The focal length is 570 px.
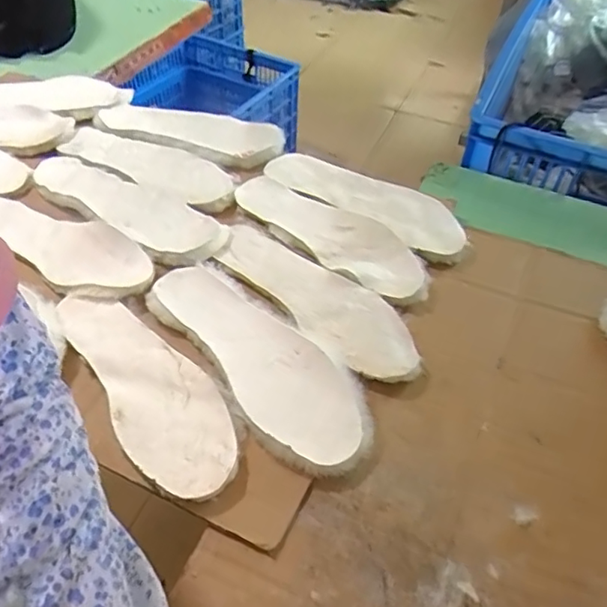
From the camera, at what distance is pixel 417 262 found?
2.137 feet

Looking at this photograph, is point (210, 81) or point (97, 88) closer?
point (97, 88)

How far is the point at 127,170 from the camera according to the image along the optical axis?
2.469 ft

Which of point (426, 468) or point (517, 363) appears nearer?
point (426, 468)

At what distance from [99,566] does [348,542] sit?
213mm

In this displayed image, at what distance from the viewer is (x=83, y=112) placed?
33.18 inches

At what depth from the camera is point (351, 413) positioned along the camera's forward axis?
0.51 metres

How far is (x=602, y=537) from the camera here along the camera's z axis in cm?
46.3

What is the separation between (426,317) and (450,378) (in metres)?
0.07

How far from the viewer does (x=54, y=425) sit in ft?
1.08

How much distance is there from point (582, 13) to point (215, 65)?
1.16m

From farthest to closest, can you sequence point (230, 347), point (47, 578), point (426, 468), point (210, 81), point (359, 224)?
point (210, 81), point (359, 224), point (230, 347), point (426, 468), point (47, 578)

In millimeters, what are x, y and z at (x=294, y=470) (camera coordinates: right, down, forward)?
(-8, 145, 494)

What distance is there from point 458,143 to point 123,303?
5.759ft

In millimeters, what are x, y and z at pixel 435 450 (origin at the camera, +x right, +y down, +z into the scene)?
(121, 134, 520)

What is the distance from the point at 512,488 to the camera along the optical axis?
0.49 metres

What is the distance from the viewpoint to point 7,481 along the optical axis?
0.31 m

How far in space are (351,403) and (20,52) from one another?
2.892 ft

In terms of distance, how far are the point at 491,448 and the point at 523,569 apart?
0.352 ft

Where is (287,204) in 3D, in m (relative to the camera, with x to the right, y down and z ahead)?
(-0.021, -0.126, 0.727)

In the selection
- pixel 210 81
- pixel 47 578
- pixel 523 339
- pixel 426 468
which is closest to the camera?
pixel 47 578

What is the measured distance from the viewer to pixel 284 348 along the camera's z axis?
555 mm

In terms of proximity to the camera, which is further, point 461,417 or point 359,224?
point 359,224
